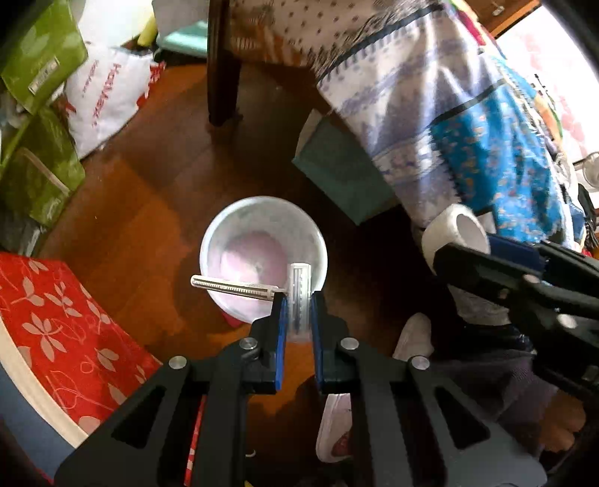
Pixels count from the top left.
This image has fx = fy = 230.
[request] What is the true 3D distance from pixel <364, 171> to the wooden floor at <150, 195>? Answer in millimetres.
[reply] 494
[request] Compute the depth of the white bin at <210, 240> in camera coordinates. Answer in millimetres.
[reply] 299
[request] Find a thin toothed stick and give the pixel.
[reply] <234, 287>
